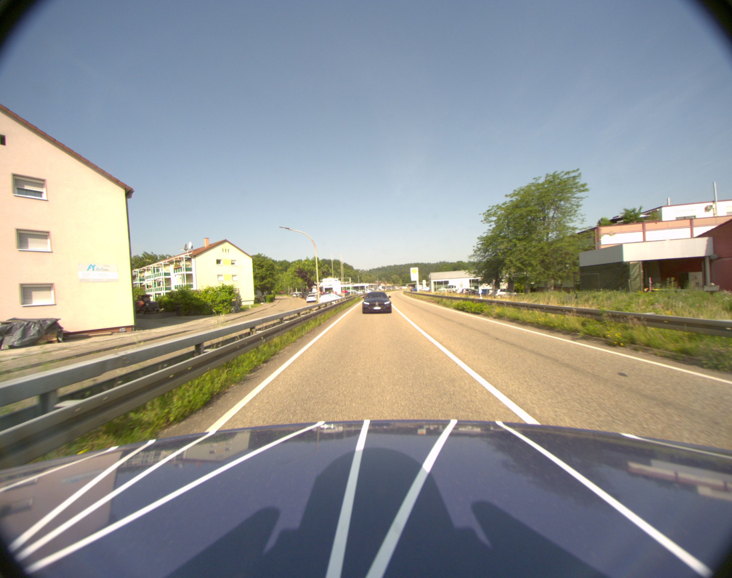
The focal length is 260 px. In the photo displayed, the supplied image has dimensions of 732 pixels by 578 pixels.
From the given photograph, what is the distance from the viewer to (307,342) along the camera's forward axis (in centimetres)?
856

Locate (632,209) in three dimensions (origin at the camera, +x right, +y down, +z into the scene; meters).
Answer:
(39.05, -12.09, 37.92)

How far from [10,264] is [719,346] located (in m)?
24.5

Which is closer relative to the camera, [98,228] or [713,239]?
[98,228]

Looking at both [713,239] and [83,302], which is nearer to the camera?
[83,302]

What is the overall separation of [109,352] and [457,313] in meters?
17.2

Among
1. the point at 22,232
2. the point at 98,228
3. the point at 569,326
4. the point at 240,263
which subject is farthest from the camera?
the point at 240,263

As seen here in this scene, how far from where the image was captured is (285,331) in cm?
747

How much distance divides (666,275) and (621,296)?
910cm

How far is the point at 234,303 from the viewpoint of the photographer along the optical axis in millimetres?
28235

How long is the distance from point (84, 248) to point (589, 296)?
116ft

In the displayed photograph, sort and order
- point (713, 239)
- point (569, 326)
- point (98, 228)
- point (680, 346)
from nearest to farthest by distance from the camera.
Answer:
point (680, 346)
point (569, 326)
point (98, 228)
point (713, 239)

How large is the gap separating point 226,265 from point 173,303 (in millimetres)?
15292

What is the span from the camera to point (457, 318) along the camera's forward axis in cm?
1398

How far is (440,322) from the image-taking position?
12629 mm

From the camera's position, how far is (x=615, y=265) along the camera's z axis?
22.9 metres

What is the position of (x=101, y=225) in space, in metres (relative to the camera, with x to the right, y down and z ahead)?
(-14.96, -3.73, 14.44)

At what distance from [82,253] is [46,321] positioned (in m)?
3.68

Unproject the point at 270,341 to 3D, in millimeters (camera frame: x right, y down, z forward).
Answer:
(-2419, 1249, 6433)

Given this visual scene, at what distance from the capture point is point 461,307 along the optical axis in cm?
1738

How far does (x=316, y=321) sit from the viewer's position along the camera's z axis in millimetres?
11835

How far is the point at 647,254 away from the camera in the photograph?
21618 millimetres

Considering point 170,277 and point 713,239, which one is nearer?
point 713,239
